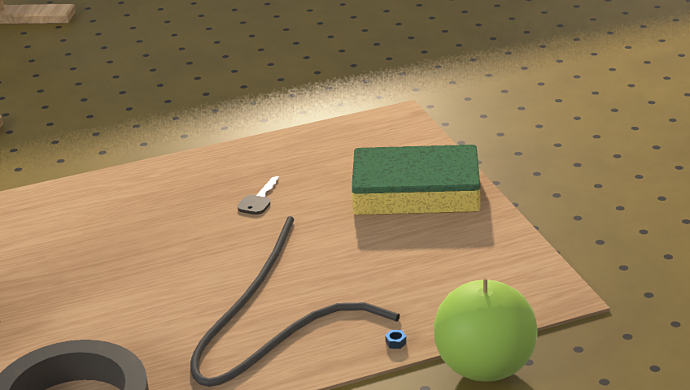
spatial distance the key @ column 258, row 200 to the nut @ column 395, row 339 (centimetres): 21.8
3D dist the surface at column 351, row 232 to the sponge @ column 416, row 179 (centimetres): 6.7
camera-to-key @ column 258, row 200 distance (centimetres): 107.6
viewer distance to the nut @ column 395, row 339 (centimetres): 91.3
